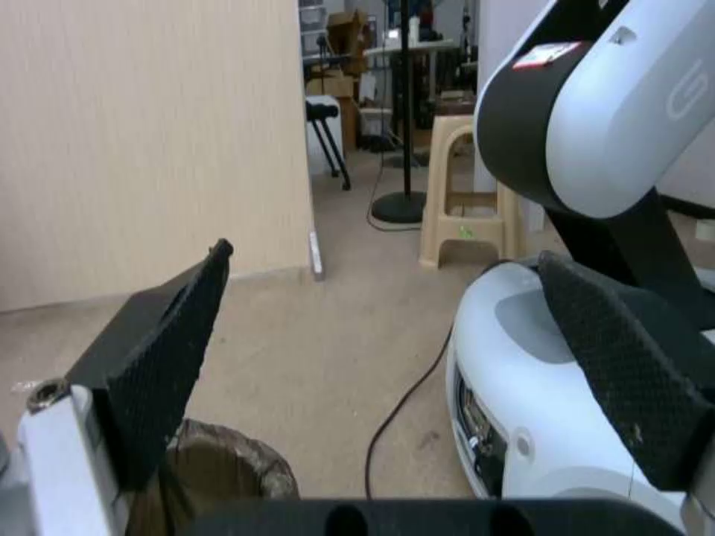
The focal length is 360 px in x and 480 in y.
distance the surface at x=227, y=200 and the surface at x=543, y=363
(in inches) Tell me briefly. I get 45.0in.
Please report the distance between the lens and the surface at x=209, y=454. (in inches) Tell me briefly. About 14.6in.
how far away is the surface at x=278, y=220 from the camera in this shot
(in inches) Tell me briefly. It's about 54.1in away.
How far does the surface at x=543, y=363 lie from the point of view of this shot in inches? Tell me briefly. Estimated at 19.1in.
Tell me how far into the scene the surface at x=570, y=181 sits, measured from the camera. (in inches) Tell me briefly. 15.0in from the camera.
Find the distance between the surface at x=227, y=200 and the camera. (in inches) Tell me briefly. The camera is 52.0in from the surface at x=227, y=200.
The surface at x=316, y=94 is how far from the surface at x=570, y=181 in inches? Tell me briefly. About 132.0in.
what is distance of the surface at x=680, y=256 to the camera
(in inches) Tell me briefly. The surface at x=680, y=256 sits about 18.2in away.
